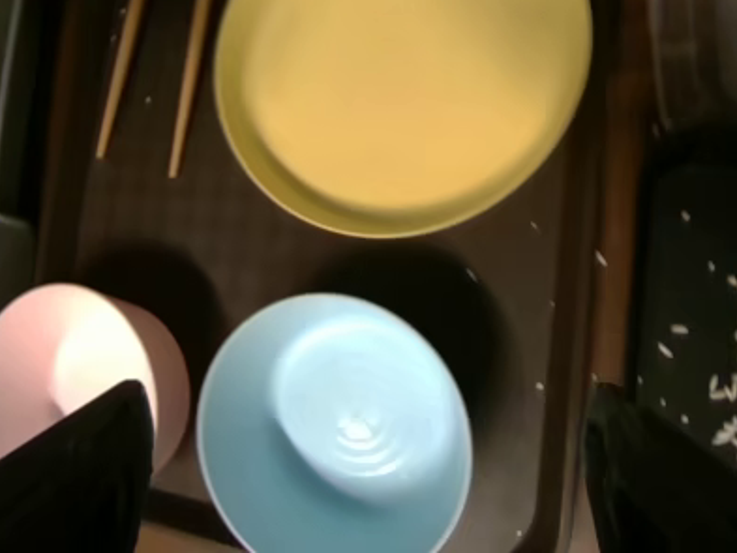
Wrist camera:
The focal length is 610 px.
the light-blue bowl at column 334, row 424 distance along gripper axis: 0.15 meters
fingertip offset to the pale-yellow plate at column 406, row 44: Right: 0.02 meters / up: 0.02 meters / forward: 0.25 meters
